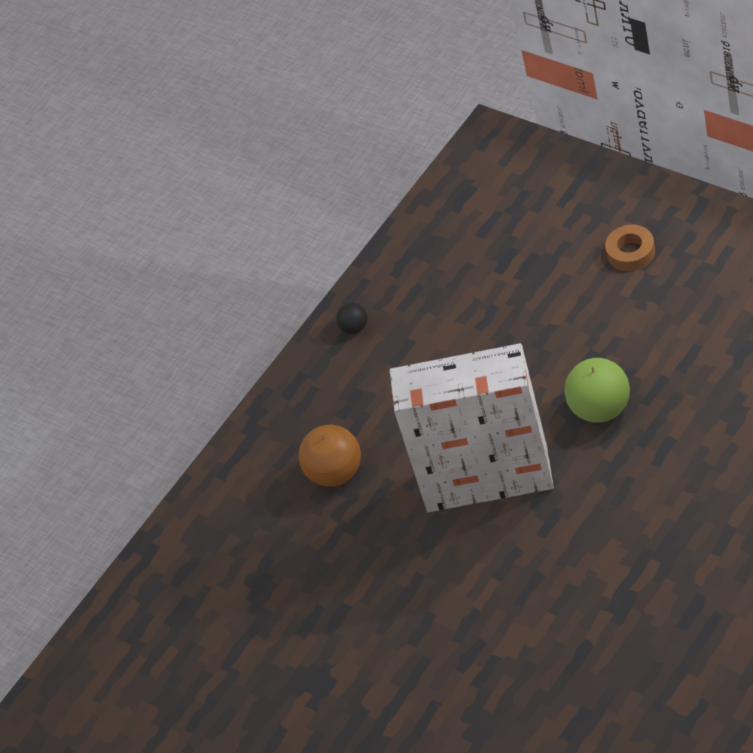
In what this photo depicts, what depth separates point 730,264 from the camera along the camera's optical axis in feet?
9.611

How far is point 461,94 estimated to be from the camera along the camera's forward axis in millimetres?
4171

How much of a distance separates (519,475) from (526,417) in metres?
0.111

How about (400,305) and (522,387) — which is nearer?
(522,387)

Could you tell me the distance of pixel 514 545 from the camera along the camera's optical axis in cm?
273.6

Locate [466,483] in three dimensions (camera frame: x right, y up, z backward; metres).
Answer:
(0.106, -0.127, -2.751)

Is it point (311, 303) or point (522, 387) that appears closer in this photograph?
point (522, 387)

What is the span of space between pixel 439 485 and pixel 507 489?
83 millimetres

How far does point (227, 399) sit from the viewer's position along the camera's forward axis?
384.8cm

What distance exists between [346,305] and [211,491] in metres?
0.299

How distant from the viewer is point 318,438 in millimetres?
2804

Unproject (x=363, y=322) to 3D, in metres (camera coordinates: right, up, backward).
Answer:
(-0.017, 0.068, -2.963)

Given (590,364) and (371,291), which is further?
(371,291)

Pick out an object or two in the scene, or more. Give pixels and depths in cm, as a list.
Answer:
- box [471, 428]: 266.8 cm

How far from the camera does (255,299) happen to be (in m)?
3.971

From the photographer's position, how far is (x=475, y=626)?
8.789 ft

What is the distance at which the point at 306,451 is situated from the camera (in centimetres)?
280.5

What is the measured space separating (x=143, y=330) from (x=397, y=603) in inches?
54.07
